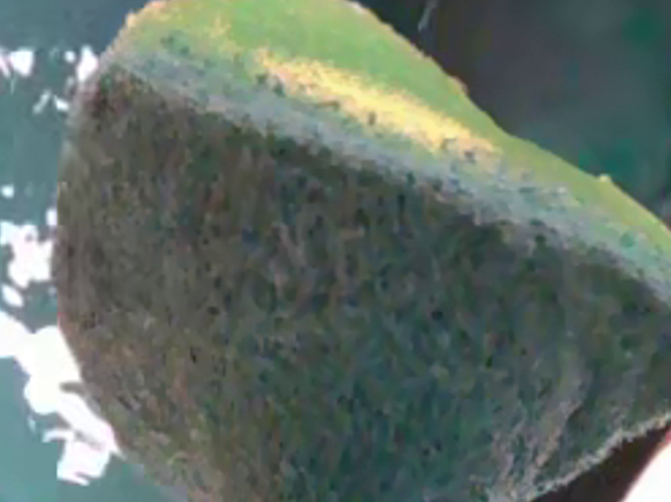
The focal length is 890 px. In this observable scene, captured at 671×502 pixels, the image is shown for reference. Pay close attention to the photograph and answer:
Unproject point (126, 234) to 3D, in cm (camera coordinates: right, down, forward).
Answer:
(-1.8, -0.1, 7.7)

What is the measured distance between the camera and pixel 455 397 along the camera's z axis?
7.0 centimetres

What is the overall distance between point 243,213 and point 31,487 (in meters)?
0.155

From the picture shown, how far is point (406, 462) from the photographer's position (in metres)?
0.071

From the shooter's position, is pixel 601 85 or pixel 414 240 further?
pixel 601 85

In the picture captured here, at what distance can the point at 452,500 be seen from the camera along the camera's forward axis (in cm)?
7.3

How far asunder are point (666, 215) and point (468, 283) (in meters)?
0.125

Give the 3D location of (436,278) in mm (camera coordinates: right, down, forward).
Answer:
(8, 2, 68)

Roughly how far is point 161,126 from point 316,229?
16 mm

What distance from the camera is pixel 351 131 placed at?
69 mm

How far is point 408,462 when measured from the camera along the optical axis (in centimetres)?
7.1

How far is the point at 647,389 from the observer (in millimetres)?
76

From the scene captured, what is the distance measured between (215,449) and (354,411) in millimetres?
14

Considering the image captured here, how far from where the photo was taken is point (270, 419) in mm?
73

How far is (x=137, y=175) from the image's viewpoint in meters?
0.075

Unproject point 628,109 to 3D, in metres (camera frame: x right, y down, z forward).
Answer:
(0.058, -0.028, 0.175)

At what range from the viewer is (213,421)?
75mm

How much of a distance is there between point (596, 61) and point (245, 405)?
0.125 metres

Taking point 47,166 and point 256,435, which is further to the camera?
point 47,166

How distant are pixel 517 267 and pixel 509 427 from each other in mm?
14
